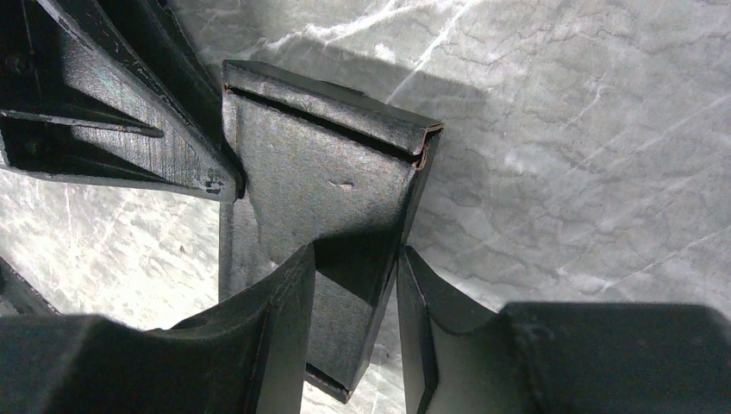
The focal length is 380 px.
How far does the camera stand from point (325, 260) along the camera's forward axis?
0.476 feet

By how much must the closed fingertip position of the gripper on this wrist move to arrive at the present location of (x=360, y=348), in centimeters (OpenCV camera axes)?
(0.1, 4.0, 0.5)

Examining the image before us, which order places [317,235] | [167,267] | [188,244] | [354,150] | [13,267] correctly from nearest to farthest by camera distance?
[354,150]
[317,235]
[188,244]
[167,267]
[13,267]

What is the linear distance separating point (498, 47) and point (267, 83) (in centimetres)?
7.6

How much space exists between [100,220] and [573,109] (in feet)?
1.015

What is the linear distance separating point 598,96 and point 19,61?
0.190 m

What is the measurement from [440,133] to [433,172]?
17 mm

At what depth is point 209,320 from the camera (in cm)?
7.3

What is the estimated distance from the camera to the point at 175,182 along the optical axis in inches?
5.96

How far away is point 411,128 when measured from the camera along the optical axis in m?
0.113

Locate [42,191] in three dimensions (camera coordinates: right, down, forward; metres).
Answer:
(-0.268, -0.011, 0.300)

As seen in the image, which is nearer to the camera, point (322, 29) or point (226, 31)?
point (322, 29)

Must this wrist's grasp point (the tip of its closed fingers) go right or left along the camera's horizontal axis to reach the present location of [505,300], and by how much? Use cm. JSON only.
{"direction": "right", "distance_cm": 5.8}

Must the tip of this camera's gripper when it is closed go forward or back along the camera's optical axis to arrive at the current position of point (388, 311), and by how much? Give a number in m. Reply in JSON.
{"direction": "forward", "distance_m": 0.027}

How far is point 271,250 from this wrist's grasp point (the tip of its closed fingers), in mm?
37

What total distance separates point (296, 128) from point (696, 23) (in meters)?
0.115

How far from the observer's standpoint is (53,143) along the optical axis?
14.7cm

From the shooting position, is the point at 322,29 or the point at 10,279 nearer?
the point at 322,29

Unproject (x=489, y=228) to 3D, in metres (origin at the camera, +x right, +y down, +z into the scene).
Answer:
(0.043, 0.008, 0.138)

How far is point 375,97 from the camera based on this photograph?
5.49 inches

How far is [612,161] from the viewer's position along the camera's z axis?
112 millimetres

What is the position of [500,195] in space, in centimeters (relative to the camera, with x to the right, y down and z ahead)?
(4.5, -0.3, 13.1)

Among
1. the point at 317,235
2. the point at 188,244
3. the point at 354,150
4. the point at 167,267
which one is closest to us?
the point at 354,150

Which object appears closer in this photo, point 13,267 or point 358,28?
point 358,28

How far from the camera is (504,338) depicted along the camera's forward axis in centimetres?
3.9

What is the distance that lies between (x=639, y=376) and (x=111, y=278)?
360 millimetres

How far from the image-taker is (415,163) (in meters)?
0.116
